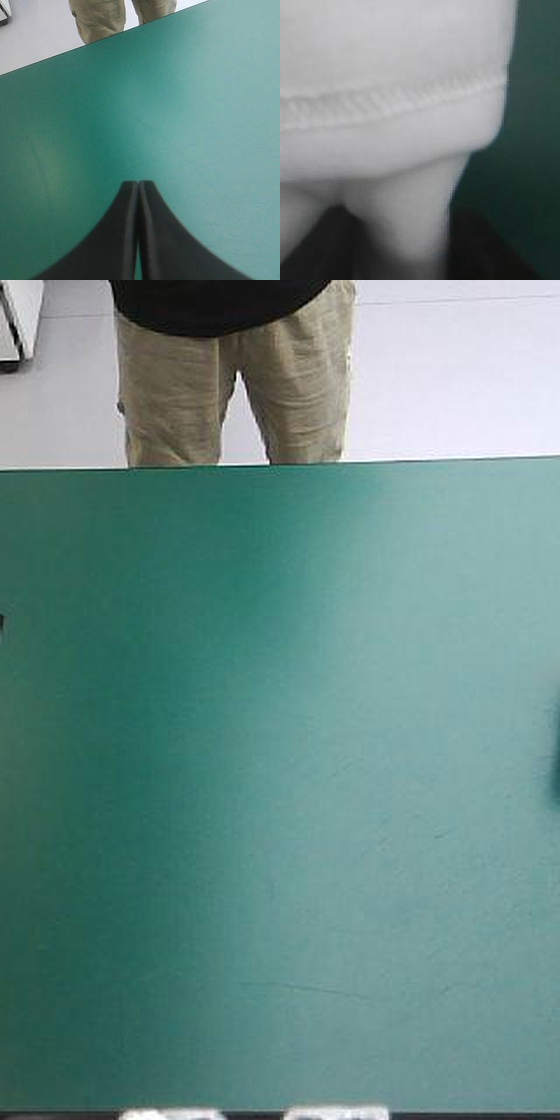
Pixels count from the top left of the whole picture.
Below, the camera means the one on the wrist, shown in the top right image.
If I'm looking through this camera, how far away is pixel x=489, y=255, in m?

around 0.097 m

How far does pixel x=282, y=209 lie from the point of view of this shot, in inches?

around 4.4 in

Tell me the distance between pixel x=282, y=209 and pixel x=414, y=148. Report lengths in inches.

around 1.3 in

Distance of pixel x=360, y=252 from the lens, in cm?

around 12.1 cm

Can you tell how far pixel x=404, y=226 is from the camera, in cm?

around 11.0 cm

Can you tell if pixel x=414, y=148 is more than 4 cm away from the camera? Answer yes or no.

yes

